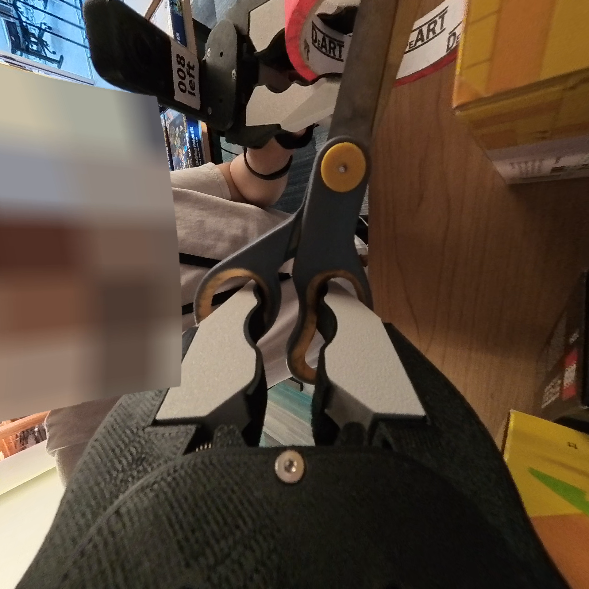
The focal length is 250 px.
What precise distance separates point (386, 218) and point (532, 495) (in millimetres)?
226

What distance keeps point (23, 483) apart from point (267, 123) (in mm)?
5087

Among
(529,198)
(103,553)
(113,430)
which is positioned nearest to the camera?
(103,553)

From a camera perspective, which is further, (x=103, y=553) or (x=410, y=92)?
(x=410, y=92)

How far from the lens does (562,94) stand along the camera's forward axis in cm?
5.4

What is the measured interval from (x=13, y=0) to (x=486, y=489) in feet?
21.580

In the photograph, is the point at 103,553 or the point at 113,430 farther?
the point at 113,430

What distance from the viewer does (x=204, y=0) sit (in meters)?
2.012

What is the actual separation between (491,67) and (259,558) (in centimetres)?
10.4

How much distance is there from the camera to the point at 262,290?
0.119m

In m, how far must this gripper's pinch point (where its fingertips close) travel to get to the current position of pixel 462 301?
0.177

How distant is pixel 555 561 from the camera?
0.276 ft

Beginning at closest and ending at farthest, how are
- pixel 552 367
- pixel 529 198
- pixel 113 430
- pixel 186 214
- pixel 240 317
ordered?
pixel 113 430
pixel 240 317
pixel 552 367
pixel 529 198
pixel 186 214

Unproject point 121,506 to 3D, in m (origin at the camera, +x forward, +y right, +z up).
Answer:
(0.045, -0.031, -0.039)

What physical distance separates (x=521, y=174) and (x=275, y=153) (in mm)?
237

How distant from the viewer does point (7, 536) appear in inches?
100.09

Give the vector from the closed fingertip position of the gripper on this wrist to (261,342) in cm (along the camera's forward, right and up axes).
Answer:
(23.8, -5.1, -8.9)

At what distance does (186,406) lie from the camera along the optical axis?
0.215ft

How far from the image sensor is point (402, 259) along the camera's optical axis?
257 mm

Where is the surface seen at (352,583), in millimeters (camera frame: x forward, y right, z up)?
(37, 9, -43)

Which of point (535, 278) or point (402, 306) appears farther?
point (402, 306)

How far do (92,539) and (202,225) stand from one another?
0.377 m

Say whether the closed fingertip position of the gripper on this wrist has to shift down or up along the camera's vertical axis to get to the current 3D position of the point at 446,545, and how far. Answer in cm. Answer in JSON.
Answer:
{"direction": "down", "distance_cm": 5.4}

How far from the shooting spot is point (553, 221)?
0.594ft

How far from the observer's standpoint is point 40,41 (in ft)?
12.226

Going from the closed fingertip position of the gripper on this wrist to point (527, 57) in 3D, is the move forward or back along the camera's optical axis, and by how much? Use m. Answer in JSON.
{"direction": "back", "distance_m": 0.104}

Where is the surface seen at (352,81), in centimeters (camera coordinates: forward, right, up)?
(8.5, 2.0, 7.3)
